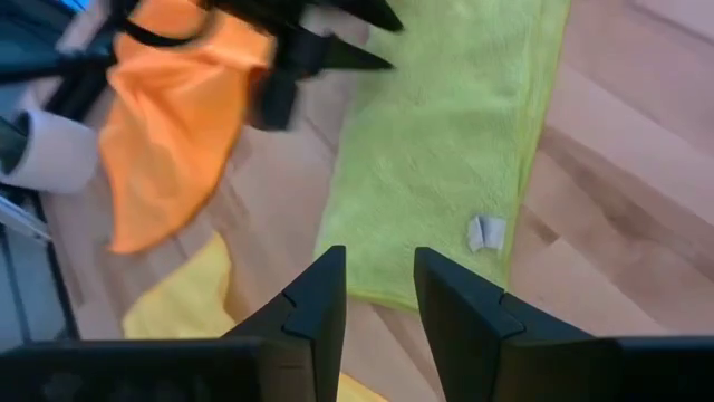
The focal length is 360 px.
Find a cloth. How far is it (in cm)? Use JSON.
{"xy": [176, 113], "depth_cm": 38.4}
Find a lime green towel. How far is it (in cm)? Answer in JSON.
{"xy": [444, 121], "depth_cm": 27.8}
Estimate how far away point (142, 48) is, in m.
0.434
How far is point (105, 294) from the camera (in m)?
0.419
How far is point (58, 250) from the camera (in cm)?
48.0
